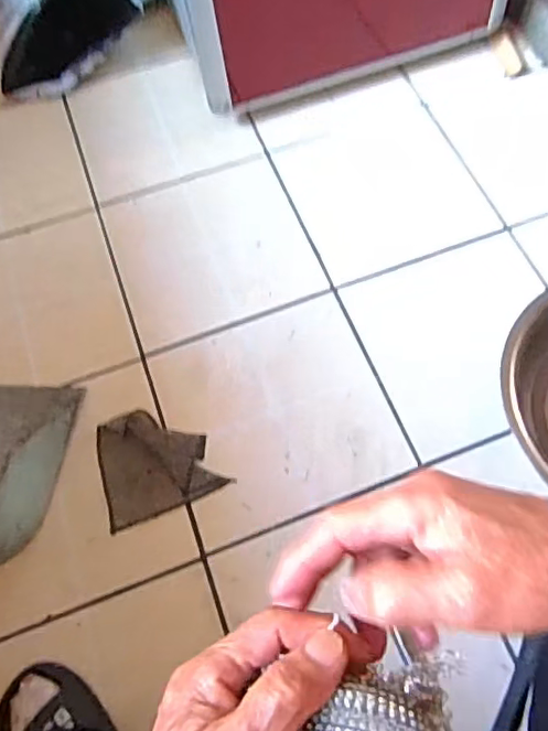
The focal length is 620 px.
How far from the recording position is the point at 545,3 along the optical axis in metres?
1.078

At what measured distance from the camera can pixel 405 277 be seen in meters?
0.940

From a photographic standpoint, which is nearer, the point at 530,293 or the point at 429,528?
the point at 429,528

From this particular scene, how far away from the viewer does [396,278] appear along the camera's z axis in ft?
3.090

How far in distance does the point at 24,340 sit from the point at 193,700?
77.0cm

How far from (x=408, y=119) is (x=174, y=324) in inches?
21.48

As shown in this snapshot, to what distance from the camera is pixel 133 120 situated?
3.644 feet

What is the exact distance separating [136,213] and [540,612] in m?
0.925

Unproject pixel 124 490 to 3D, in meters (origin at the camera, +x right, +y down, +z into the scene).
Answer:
(-0.195, 0.163, 0.833)

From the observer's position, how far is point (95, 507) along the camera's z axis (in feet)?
2.719

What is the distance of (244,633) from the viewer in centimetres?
27.4

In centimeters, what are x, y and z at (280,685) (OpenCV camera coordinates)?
(0.3, 12.7, 24.9)

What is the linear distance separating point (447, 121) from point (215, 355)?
0.578m

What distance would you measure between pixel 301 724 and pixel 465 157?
3.193ft

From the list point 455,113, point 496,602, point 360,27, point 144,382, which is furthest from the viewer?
point 360,27

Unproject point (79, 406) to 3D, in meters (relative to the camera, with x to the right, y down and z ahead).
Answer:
(-0.266, 0.056, 0.880)

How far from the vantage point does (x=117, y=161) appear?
1.075m

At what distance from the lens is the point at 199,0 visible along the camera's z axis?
870 millimetres

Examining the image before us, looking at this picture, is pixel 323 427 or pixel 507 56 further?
pixel 507 56

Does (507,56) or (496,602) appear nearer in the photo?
(496,602)

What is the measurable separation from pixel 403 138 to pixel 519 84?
235 mm

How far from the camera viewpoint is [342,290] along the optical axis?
94.8 centimetres

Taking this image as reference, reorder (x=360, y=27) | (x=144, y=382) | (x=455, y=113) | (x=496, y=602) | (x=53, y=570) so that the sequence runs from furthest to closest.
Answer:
(x=360, y=27), (x=455, y=113), (x=144, y=382), (x=53, y=570), (x=496, y=602)
